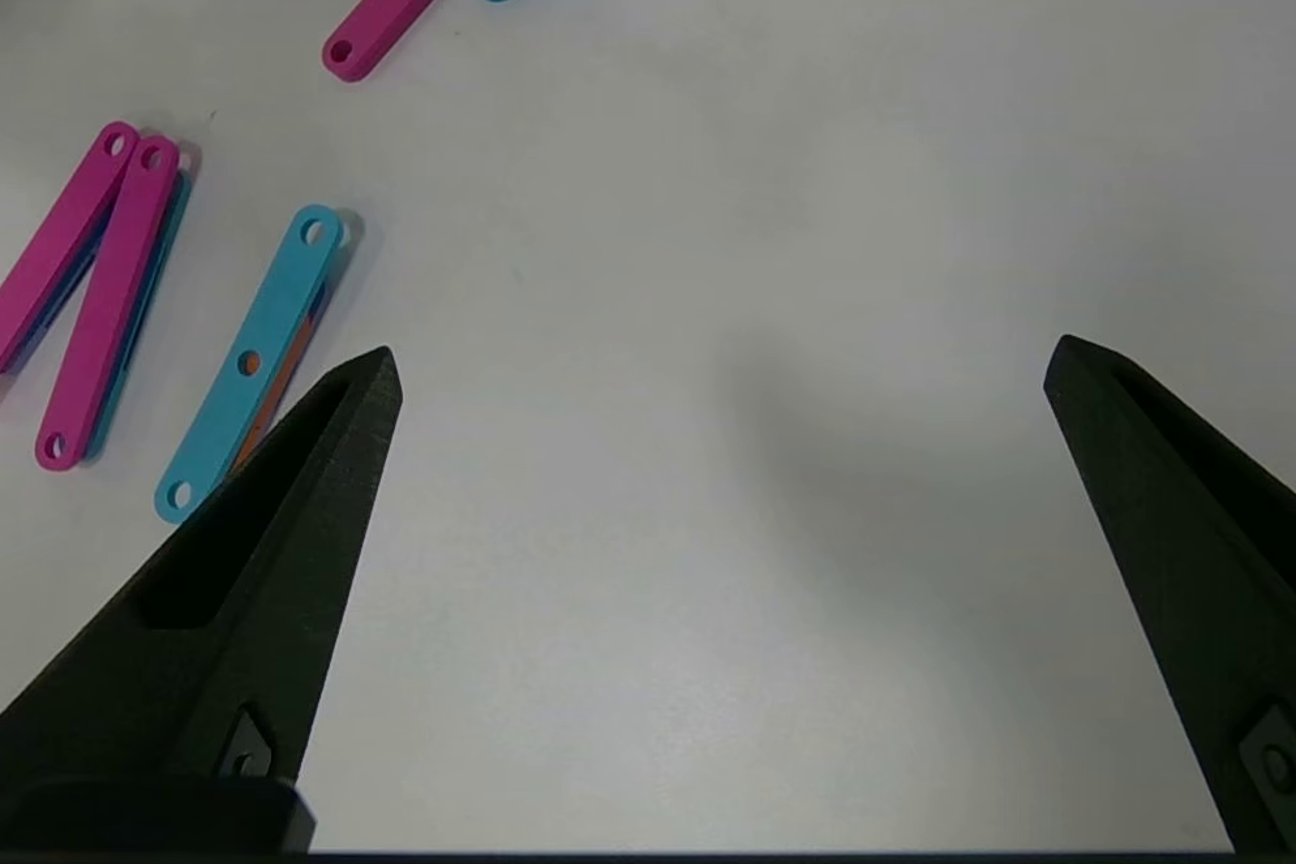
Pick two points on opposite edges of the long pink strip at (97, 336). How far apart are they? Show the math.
True span: about 12.9 cm
Edge pixels: (53, 469), (163, 138)
Span in the image = sqrt((163 - 53)^2 + (469 - 138)^2) = 349 px
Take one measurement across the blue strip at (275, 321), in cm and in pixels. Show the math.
True span: about 11.8 cm
Edge pixels: (175, 523), (332, 210)
Span in the image = sqrt((332 - 175)^2 + (523 - 210)^2) = 350 px
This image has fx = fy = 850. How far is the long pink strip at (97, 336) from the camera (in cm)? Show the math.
Depth = focal length * true span / span in the image = 850 * 12.9 / 349 = 31.4 cm
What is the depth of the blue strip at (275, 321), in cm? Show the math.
Depth = focal length * true span / span in the image = 850 * 11.8 / 350 = 28.7 cm
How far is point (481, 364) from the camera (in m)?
0.278
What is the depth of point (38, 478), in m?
0.318
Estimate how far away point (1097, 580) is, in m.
0.220
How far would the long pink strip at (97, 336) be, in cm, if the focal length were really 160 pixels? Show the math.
Depth = focal length * true span / span in the image = 160 * 12.9 / 349 = 5.9 cm
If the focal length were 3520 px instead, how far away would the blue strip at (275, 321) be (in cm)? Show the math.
Depth = focal length * true span / span in the image = 3520 * 11.8 / 350 = 118.7 cm
